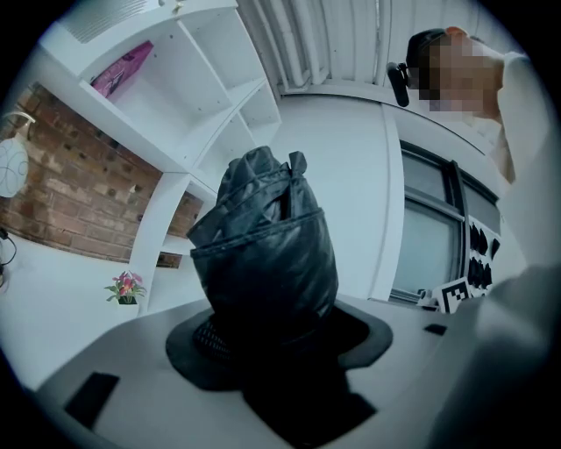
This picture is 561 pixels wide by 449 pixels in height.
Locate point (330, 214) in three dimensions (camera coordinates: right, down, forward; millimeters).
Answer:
(273, -57, 700)

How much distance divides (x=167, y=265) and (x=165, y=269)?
64 mm

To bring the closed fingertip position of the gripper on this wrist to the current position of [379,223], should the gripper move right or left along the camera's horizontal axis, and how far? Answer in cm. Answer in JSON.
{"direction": "right", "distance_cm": 51.5}

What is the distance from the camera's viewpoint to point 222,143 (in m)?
0.66

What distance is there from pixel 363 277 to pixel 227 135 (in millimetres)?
994

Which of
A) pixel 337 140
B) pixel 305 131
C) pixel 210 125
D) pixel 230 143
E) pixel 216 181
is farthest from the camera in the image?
pixel 305 131

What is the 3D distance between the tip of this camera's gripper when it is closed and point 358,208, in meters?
0.71

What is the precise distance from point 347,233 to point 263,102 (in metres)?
0.90

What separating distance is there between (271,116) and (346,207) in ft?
2.44

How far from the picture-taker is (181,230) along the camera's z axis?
666 mm

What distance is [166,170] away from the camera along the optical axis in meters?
0.41

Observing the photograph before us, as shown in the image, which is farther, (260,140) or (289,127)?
(289,127)

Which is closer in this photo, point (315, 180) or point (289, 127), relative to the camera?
point (315, 180)

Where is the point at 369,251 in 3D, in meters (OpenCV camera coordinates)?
(0.445, 0.134, 0.590)

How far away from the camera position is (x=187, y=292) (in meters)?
0.55

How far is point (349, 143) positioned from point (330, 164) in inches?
10.08

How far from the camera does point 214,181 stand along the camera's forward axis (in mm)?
712

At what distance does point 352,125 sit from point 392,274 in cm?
110.6

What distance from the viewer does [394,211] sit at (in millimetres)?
599

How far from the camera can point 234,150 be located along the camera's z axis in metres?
0.70

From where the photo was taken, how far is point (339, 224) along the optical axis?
0.67m

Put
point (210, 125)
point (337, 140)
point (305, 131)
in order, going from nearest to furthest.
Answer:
point (210, 125), point (337, 140), point (305, 131)

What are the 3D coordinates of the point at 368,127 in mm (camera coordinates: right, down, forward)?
(705, -788, 811)

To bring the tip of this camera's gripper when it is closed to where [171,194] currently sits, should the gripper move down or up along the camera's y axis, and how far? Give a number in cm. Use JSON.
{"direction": "up", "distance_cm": 15.6}

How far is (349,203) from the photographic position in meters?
0.69

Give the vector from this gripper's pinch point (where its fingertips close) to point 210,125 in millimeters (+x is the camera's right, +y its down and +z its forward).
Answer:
(-280, -436, 294)

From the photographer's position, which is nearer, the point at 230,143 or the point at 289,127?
the point at 230,143
